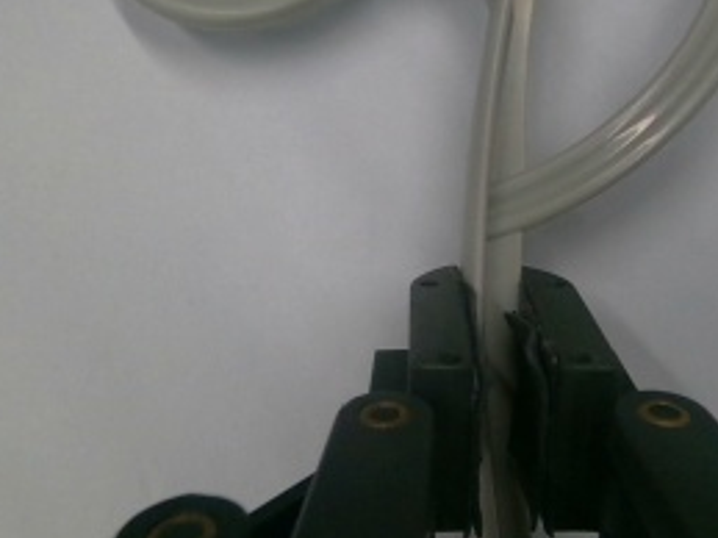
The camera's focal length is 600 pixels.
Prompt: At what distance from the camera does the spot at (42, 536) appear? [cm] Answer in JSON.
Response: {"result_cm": 12.1}

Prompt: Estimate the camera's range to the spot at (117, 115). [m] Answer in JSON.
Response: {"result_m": 0.137}

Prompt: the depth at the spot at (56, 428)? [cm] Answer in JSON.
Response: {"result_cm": 12.5}

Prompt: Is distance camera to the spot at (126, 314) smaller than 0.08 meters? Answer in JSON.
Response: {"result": false}

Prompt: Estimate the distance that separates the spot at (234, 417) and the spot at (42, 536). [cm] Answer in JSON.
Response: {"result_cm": 4.2}

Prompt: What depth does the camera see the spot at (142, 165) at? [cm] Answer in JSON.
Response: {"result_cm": 13.4}

